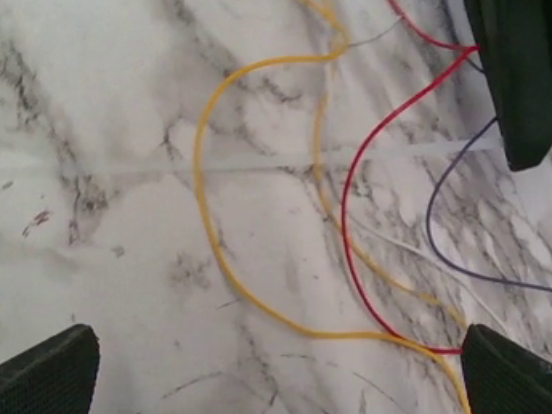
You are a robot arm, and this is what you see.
Input: Could you estimate how far point (551,137) is from the camera?
(1) 26.0 cm
(2) 17.0 cm
(3) 39.7 cm
Output: (1) 26.0 cm
Input: Could you estimate how far point (310,156) is from the camera?
(1) 52.2 cm
(2) 27.1 cm
(3) 14.1 cm
(4) 100.5 cm
Output: (2) 27.1 cm
Input: Could you estimate how far point (76,336) is from the camera?
(1) 9.4 cm
(2) 14.0 cm
Output: (2) 14.0 cm
Input: Could you estimate how far point (446,259) is from the camera?
(1) 147.7 cm
(2) 49.6 cm
(3) 28.7 cm
(4) 85.6 cm
Output: (3) 28.7 cm
